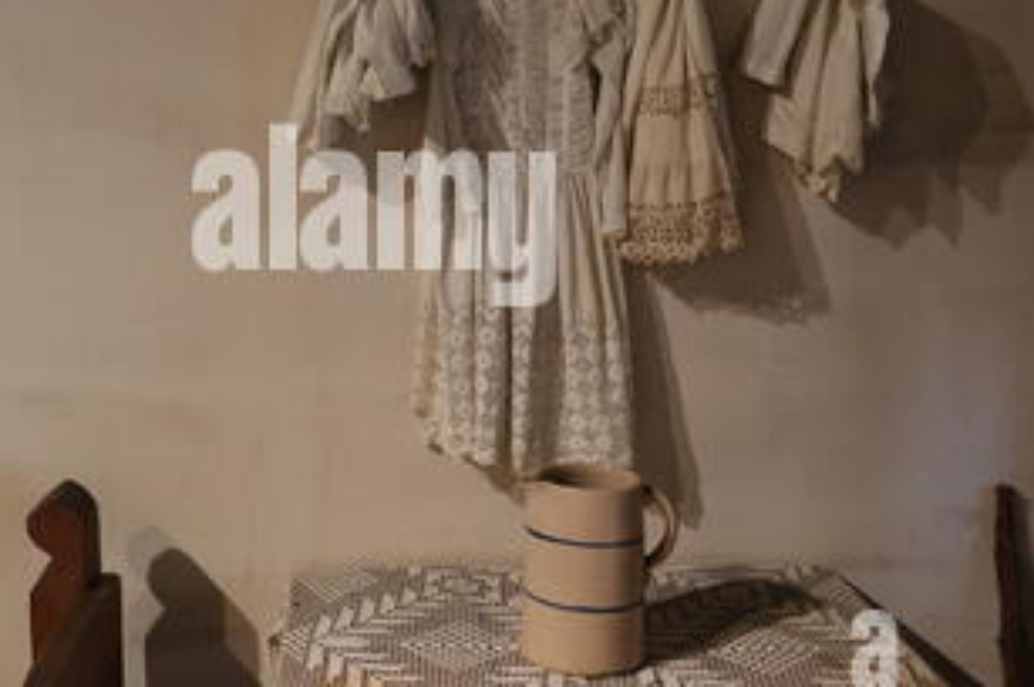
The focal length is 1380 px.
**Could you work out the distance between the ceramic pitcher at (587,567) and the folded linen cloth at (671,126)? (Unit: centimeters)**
Close to 60.0 cm.

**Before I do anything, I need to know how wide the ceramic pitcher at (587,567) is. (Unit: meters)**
Probably around 0.155 m.

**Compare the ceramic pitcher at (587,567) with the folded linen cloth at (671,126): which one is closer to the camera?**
Looks like the ceramic pitcher.

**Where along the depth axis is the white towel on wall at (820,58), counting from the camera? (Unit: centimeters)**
It's 184.0 cm away.

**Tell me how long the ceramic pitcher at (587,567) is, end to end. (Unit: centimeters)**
close to 23.7 cm

